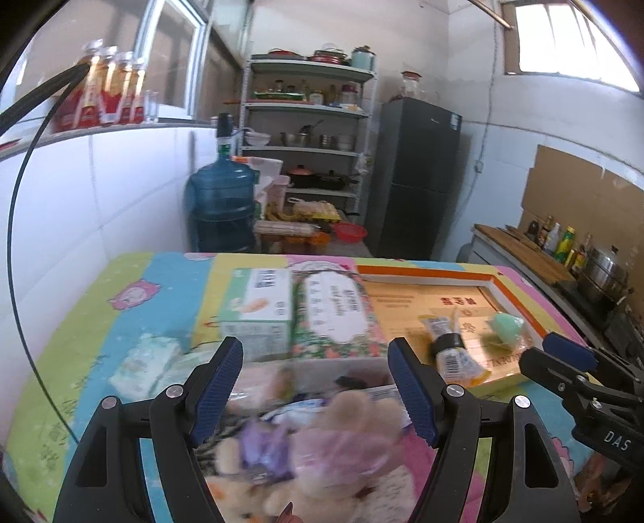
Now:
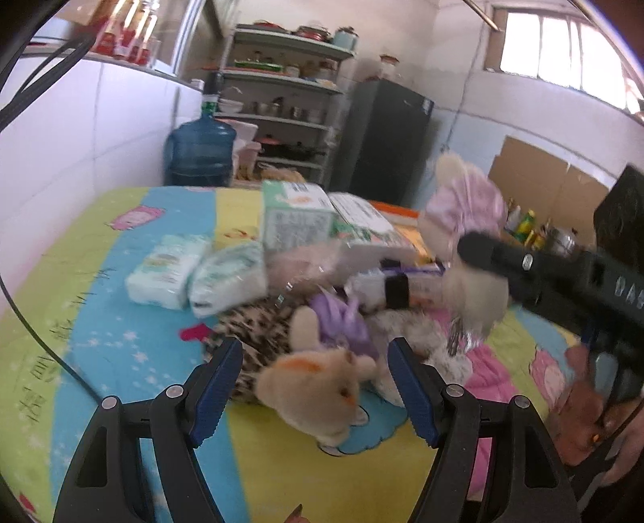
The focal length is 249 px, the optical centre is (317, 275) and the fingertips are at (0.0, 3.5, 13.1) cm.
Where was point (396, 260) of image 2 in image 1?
[352, 378]
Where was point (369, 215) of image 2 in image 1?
[340, 311]
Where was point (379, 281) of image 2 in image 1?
[310, 413]
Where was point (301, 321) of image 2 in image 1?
[225, 450]
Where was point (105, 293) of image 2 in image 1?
[100, 380]
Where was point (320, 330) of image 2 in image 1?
[241, 458]
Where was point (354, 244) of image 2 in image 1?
[303, 363]
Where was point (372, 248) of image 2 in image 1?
[325, 365]
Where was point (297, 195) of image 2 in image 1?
[256, 298]
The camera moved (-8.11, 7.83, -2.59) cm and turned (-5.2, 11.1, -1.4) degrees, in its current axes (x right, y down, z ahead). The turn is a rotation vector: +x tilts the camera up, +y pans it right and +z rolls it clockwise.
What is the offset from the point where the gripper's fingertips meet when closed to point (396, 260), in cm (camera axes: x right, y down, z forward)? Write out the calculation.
In image 1: (352, 378)
Lens distortion: small
With the camera's turn undone = (352, 378) rotated by (5.2, -11.1, 1.4) degrees = (301, 352)
Shift in x = 301 - 396 = -95 px
Pixels from centre = 301 - 317 = -16 px
Depth = (focal length · move right - pixels from centre · move ahead) / shift = (249 · (-8.11) - (-16) · (-2.59)) / (-95) = (-2019.39 - 41.44) / (-95) = -2060.83 / (-95) = 21.7 cm
Right of the camera ≈ 7.1 cm
Down from the camera ≈ -1.3 cm
Offset = (right, down, depth) - fingertips = (7.1, -1.3, 21.7) - (0.0, 3.5, 13.1) = (7.1, -4.8, 8.6) cm
Between the fingers? no
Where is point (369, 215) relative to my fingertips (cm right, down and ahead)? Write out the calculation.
In image 1: (340, 311)
Lens distortion: small
With the camera's turn undone = (340, 311) rotated by (5.2, -11.1, 1.4) degrees = (291, 288)
Shift in x = 291 - 369 = -78 px
Pixels from centre = 291 - 317 = -26 px
Depth = (focal length · move right - pixels from centre · move ahead) / shift = (249 · (-8.11) - (-26) · (-2.59)) / (-78) = (-2019.39 - 67.34) / (-78) = -2086.73 / (-78) = 26.8 cm
Right of the camera ≈ 5.8 cm
Down from the camera ≈ -6.7 cm
Offset = (right, down, depth) - fingertips = (5.8, -6.7, 26.8) - (0.0, 3.5, 13.1) = (5.8, -10.2, 13.7) cm
Between the fingers? no
